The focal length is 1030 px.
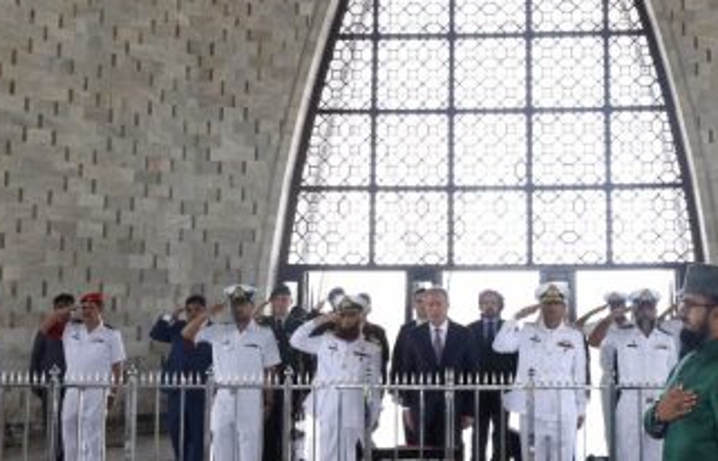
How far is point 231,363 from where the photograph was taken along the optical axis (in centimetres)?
713

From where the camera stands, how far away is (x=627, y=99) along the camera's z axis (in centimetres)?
1120

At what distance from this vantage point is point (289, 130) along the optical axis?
11.4m

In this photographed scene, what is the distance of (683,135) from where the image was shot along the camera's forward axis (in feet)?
35.5

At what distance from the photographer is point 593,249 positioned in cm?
1107

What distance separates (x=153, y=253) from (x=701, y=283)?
324 inches

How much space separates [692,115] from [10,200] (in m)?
6.94

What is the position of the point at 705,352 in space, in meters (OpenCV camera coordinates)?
(1.15, 0.41, 3.35)

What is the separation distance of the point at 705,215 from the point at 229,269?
201 inches

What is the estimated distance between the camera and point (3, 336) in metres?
10.1

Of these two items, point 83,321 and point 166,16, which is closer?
point 83,321

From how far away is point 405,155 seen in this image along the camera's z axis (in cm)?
1152

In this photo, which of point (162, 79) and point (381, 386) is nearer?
point (381, 386)

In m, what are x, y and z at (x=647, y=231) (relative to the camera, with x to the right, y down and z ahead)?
(3.15, 0.02, 10.99)

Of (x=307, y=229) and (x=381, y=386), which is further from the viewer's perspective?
(x=307, y=229)

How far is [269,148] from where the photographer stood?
11418mm

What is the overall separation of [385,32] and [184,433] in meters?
6.00

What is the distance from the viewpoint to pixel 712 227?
1056 centimetres

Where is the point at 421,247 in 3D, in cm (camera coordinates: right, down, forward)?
(70, 18, 1138)

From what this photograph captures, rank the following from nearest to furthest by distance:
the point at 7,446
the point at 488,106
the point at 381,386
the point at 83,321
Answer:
the point at 381,386, the point at 83,321, the point at 7,446, the point at 488,106

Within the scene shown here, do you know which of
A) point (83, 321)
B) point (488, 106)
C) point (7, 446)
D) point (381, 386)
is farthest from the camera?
point (488, 106)

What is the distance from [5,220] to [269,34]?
337 centimetres

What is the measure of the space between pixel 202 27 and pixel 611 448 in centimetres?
761
